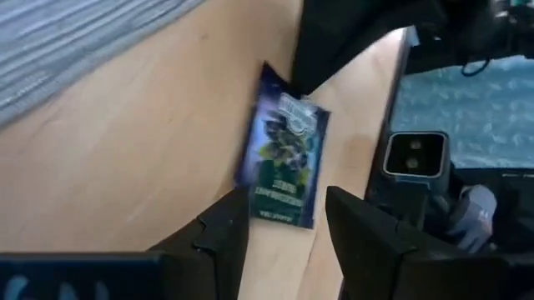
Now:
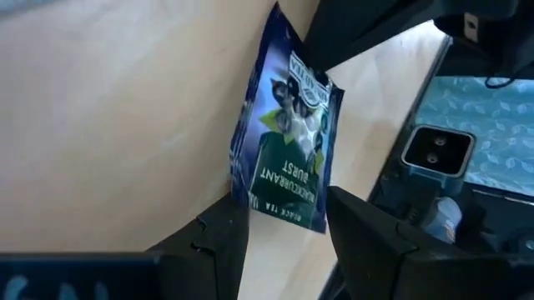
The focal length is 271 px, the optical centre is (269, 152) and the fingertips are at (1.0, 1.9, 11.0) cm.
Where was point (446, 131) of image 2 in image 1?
[418, 133]
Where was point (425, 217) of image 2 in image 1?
[419, 219]
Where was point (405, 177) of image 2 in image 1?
[392, 185]
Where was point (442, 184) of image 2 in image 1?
[428, 186]
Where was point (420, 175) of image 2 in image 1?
[405, 182]
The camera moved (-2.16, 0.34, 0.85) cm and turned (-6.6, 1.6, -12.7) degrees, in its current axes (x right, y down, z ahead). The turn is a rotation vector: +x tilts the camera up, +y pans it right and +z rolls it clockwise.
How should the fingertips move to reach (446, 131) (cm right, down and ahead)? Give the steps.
Same point in image 1: (418, 133)
Lens distortion: small
Corrected for the turn = (418, 133) rotated by (6.6, -1.6, 12.7) degrees = (413, 134)
Disparity in x = 413 - 446 = -33 px
Pixels from centre = 413 - 269 = 144 px
Depth = (focal length × move right - pixels from centre × move ahead) / disparity = (271 × (-2.16) - 144 × 0.85) / (-33) = (-585.36 - 122.4) / (-33) = -707.76 / (-33) = 21.4 cm
Right of the camera ≈ 14.2 cm
Down from the camera ≈ -1.7 cm
Offset = (right, down, depth) - fingertips = (14.2, -1.7, 21.4) - (1.0, 1.9, 11.0) = (13.2, -3.6, 10.4) cm
Would closing now pinch that exact spot? no
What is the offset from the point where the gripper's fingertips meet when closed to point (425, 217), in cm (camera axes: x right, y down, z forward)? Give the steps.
Same point in image 1: (419, 219)
Lens distortion: small
Corrected for the turn = (419, 219) rotated by (6.6, -1.6, 12.7) degrees = (391, 215)
Disparity in x = 391 - 425 = -34 px
Pixels from centre = 391 - 269 = 122 px
Depth = (focal length × move right - pixels from centre × move ahead) / disparity = (271 × (-2.16) - 122 × 0.85) / (-34) = (-585.36 - 103.7) / (-34) = -689.06 / (-34) = 20.3 cm
Right of the camera ≈ 11.8 cm
Down from the camera ≈ 5.0 cm
Offset = (right, down, depth) - fingertips = (11.8, 5.0, 20.3) - (1.0, 1.9, 11.0) = (10.8, 3.1, 9.3) cm
Would closing now pinch that exact spot? no
